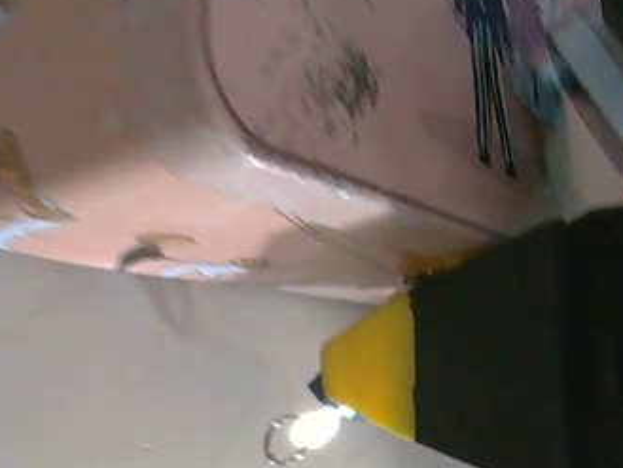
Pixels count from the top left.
**Depth comparison between the tin at column 188, row 78 and the small shiny key at column 305, row 434: which is farther?**
The small shiny key.

**What's the distance to the surface at column 601, row 298 from the camera position?**
Roughly 16.8 centimeters.

**What's the length of the vector from the tin at column 188, row 78 to the small shiny key at column 305, row 434?**
Roughly 17.0 centimeters.

**What's the distance to the surface at column 409, row 434 from the camera position?**
Roughly 17.5 centimeters.

**Need the farther of the surface at column 391, row 2 and the surface at column 603, row 2 from the camera.**
The surface at column 603, row 2.

**distance camera the surface at column 381, row 328**
Roughly 18.5 centimeters.

**How far is the surface at column 391, row 2 to the surface at column 601, row 298?**
Roughly 7.7 centimeters.

**From the camera, how far is the surface at column 510, row 395?**
Roughly 16.3 centimeters.

